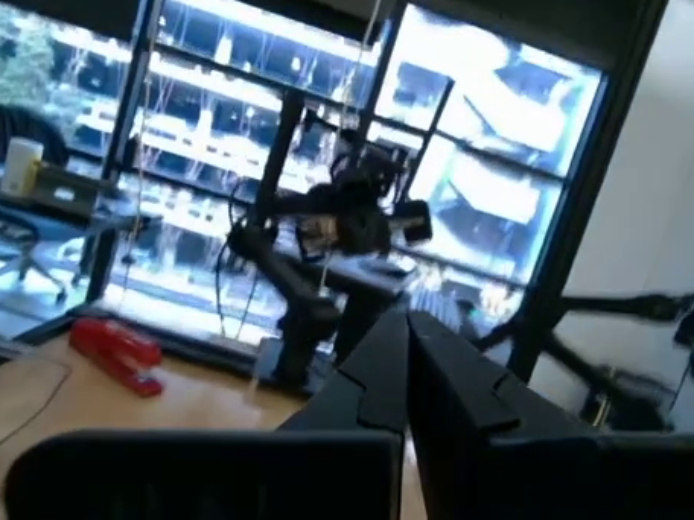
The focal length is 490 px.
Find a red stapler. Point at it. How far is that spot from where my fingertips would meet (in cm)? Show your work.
Where the fingertips would meet: at (406, 337), depth ≈ 11.0 cm
Red stapler: at (114, 345), depth ≈ 69.9 cm
Ahead = object depth − fingertip depth = 69.9 − 11.0 = 58.9 cm
Right of the fingertips ≈ -36.0 cm
Down from the fingertips ≈ 11.6 cm
Distance = √(ahead² + right² + down²) = √(58.9² + (-36.0)² + 11.6²) = 70.0 cm
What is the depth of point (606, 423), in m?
0.850
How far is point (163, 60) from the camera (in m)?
2.872
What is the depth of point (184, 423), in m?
0.635
